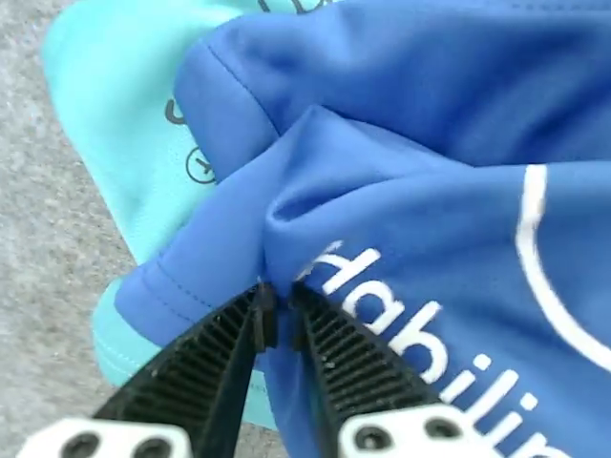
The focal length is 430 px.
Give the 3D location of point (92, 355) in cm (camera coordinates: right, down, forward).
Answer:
(-8.7, 5.6, 18.6)

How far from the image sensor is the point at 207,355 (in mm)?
98

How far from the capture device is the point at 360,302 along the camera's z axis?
0.128 m

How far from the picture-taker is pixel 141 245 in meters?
0.160

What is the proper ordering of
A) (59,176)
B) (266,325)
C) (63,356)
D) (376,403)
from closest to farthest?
1. (376,403)
2. (266,325)
3. (59,176)
4. (63,356)

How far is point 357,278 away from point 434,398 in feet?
0.159

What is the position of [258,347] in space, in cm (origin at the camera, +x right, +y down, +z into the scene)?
(-1.0, 3.3, 11.8)

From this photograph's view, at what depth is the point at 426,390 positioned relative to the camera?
0.279 ft

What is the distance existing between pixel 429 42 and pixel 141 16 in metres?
0.087

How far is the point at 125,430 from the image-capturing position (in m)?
0.073

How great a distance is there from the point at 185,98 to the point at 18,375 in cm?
14.4

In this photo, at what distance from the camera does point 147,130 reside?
148 mm

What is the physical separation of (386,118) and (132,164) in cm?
8.7

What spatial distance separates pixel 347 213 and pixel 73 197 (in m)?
0.111

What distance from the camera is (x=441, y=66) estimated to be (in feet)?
0.415

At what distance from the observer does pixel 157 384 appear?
0.289ft

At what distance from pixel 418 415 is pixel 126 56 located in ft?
0.424

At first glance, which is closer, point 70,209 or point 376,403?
point 376,403

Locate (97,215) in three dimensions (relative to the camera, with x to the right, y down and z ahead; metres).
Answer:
(-0.077, -0.004, 0.170)

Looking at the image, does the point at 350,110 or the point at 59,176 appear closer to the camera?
the point at 350,110

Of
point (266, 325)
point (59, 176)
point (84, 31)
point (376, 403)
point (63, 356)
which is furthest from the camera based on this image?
point (63, 356)

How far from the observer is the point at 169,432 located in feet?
0.239

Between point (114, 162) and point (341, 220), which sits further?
point (114, 162)
